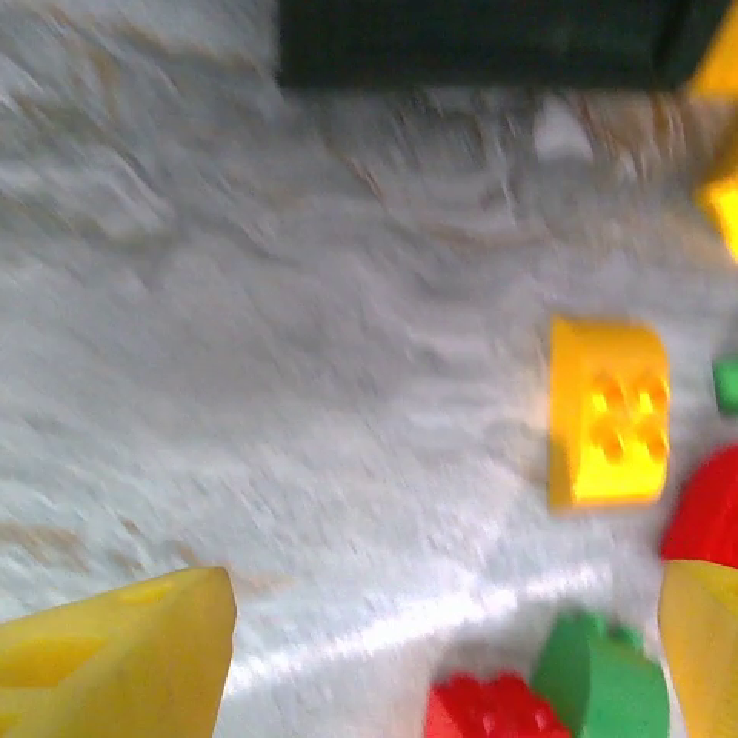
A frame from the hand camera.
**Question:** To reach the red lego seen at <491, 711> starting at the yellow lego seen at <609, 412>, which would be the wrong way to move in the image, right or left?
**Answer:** Right

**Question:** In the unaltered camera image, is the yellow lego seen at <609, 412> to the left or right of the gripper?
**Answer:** Right

